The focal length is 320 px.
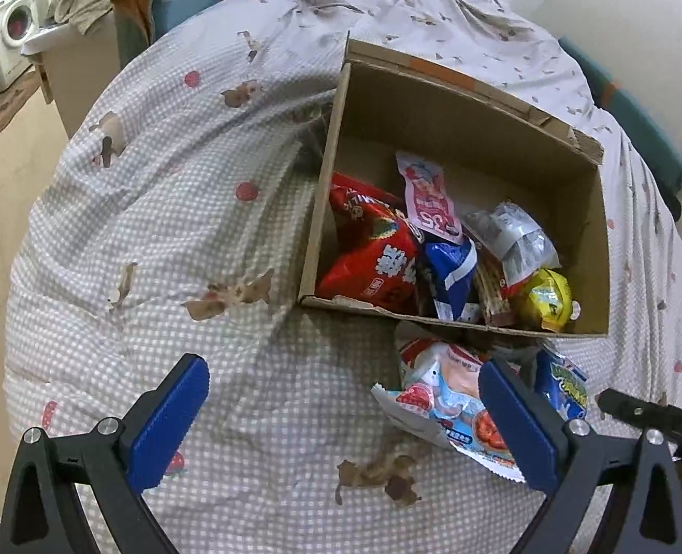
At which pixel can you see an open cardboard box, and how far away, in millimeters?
(506, 132), 242 millimeters

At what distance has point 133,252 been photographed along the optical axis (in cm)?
23.5

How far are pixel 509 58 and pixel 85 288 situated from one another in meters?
1.22

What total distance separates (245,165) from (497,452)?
0.33 m

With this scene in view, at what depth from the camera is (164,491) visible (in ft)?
0.51

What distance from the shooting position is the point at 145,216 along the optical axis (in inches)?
9.84

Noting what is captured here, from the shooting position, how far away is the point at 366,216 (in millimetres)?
211

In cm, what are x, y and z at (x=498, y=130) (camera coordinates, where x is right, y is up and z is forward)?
(14.4, 13.2, 24.2)

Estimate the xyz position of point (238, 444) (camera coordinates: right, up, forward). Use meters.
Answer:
(-0.070, -0.115, 0.190)

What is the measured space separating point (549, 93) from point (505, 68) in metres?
0.14

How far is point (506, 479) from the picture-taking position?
8.43 inches

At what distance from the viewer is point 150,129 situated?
0.28 metres

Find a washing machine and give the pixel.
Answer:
[12, 28]

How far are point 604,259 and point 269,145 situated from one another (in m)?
0.37

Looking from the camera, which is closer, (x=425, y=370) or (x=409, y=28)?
(x=425, y=370)

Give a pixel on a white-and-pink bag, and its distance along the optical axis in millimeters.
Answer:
(444, 401), 176 millimeters

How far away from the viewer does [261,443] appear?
7.49 inches

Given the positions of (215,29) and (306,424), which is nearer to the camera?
(306,424)

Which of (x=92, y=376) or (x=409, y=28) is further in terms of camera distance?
(x=409, y=28)

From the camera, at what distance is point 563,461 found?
2.09 inches

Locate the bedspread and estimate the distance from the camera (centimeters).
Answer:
(160, 246), 24.2 centimeters
